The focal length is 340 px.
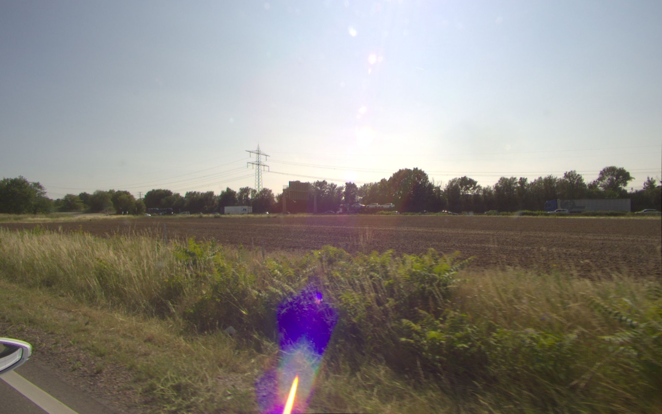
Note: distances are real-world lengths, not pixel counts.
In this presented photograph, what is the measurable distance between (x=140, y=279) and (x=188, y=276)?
5.49ft

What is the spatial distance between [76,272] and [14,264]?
3.44 meters

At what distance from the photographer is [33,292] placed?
21.7 feet

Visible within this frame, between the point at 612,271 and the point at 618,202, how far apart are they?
9001cm

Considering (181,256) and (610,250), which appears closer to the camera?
(181,256)

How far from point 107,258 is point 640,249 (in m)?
17.6

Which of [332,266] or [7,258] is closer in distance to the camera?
[332,266]

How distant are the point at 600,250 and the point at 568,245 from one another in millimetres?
1656

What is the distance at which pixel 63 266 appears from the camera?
8.58m

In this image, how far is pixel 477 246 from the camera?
13.7m

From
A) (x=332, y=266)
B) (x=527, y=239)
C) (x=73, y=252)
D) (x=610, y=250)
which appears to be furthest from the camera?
(x=527, y=239)

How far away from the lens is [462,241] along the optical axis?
15487 millimetres

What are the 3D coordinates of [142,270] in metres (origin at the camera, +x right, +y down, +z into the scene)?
(-3.83, 1.11, 6.87)

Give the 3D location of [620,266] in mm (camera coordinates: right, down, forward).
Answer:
(7649, 1367, 8969)

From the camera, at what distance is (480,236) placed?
61.9 feet

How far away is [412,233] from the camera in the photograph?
20362 millimetres

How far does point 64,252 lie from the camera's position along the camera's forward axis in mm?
8967

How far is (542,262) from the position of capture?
32.0 ft

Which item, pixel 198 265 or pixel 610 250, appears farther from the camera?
pixel 610 250

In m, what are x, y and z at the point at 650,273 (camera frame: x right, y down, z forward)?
(7.70, 1.40, 8.18)

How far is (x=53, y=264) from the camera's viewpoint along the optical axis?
27.7ft

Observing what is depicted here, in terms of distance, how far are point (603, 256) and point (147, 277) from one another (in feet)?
43.6

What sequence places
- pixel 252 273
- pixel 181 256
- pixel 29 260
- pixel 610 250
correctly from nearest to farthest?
pixel 252 273, pixel 181 256, pixel 29 260, pixel 610 250
